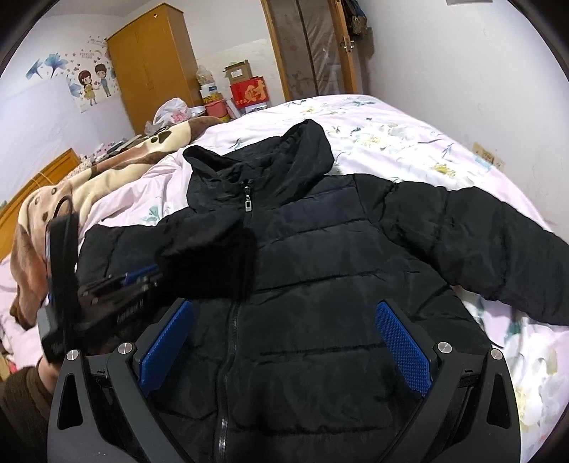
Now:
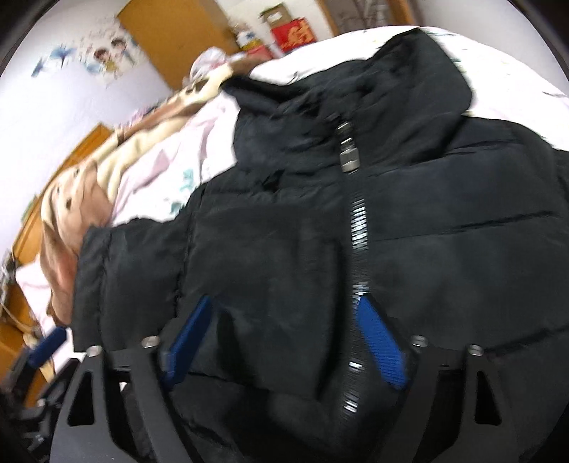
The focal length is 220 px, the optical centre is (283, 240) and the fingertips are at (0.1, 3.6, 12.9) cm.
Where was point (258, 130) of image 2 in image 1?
[203, 186]
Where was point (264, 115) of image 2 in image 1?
[207, 178]
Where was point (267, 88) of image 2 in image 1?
[213, 157]
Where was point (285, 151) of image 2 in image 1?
[216, 200]
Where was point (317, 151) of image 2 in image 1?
[232, 201]
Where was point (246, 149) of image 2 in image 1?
[195, 197]
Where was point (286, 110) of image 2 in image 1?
[221, 175]
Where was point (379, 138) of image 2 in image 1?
[266, 193]
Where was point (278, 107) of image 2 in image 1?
[217, 172]
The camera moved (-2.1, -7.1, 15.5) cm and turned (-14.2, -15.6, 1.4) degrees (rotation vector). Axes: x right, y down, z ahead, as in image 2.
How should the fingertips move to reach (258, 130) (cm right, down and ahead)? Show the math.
Match in image 1: (203, 186)
Lens distortion: small
Corrected for the turn = (203, 186) rotated by (14.2, 15.6, -1.4) degrees = (260, 130)
Shift in x = 260 − 258 = 2 px, too small to triangulate
Estimated depth ≈ 22.1 cm
Right of the camera ≈ -2.8 cm
Down from the camera ≈ -12.1 cm
From the fingertips = (right, down, depth) − fingertips = (-2.8, -12.1, 22.1) − (0.1, 3.6, 12.9) = (-2.9, -15.7, 9.2) cm
Between the fingers? no
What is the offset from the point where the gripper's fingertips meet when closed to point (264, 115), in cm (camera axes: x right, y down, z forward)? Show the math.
Match in image 1: (207, 178)
Lens distortion: too large to triangulate
Estimated depth ≈ 22.3 cm
Right of the camera ≈ -2.1 cm
Down from the camera ≈ -14.2 cm
From the fingertips = (right, down, depth) − fingertips = (-2.1, -14.2, 22.3) − (0.1, 3.6, 12.9) = (-2.2, -17.8, 9.4) cm
Between the fingers? no
